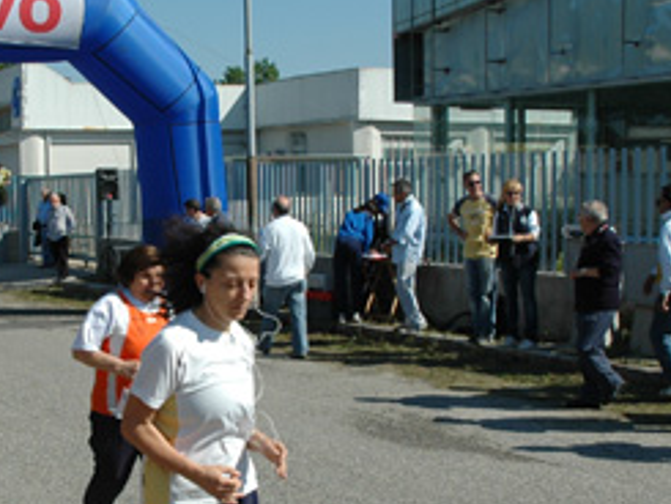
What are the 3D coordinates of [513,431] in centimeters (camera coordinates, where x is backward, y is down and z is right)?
(-985, 134, 132)

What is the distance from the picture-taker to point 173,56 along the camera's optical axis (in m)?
17.3

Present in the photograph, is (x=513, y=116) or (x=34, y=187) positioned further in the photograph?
(x=34, y=187)

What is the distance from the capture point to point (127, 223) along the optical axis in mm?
26019

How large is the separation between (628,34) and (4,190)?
16965mm

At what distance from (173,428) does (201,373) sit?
7.7 inches

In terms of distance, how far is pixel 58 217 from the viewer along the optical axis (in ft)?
82.7

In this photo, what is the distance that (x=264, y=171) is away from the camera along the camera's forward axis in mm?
19919

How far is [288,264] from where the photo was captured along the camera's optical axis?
13932mm

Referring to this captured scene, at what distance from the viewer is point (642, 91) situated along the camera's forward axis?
927 inches

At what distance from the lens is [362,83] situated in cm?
3861

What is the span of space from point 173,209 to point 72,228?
34.5 ft

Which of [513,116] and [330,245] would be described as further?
[513,116]

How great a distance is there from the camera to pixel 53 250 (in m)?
25.5

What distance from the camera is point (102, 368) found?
5791 millimetres

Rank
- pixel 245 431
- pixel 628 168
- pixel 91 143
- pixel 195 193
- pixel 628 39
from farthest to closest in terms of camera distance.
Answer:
pixel 91 143, pixel 628 39, pixel 195 193, pixel 628 168, pixel 245 431

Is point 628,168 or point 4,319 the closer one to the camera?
point 628,168

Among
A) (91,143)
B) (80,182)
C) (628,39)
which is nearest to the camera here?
(628,39)

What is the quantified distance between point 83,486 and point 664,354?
5.30 m

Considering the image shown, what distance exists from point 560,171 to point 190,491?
11410mm

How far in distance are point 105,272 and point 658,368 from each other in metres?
14.6

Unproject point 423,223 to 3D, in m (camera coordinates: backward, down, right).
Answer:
(-15.60, -0.33, 1.02)

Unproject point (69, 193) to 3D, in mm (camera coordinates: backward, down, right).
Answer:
(-29208, -1351, -6009)
